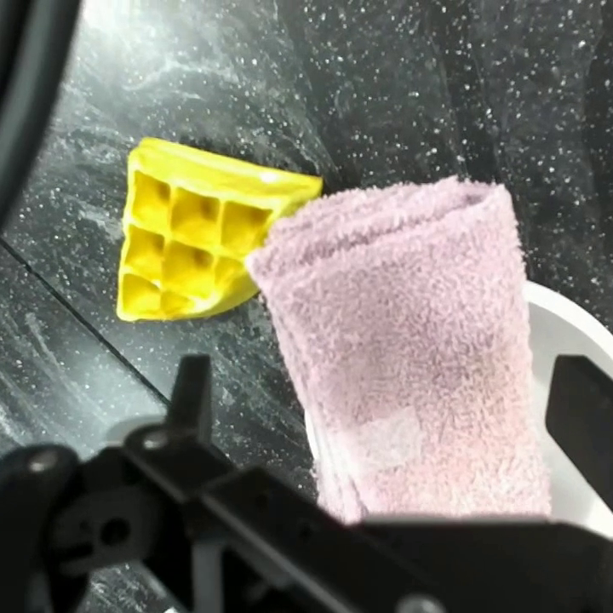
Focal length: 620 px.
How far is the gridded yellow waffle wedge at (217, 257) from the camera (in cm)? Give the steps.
Actual size ≈ 6.5 cm
Edges: (212, 315), (226, 157)
Size in pixels = √((226 - 212)² + (315 - 157)²) = 159 px
Distance = focal length × actual size / size in pixels = 620 × 6.5 / 159 = 25.3 cm
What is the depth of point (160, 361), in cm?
33.3
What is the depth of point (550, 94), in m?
0.211
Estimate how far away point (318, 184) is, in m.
0.240
